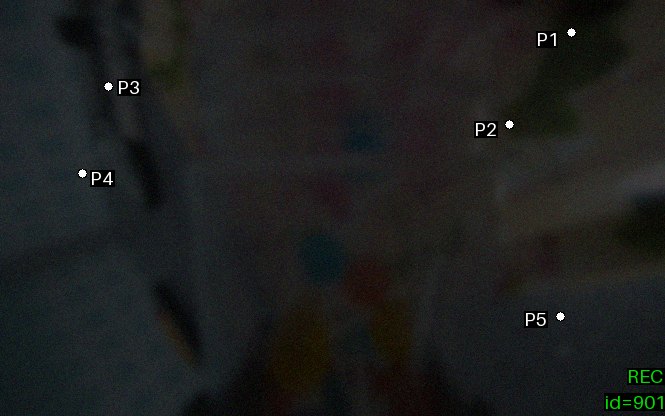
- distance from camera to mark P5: 8.9 cm
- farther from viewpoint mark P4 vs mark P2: mark P4
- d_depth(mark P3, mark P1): 16.4 cm
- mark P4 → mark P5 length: 65.6 cm
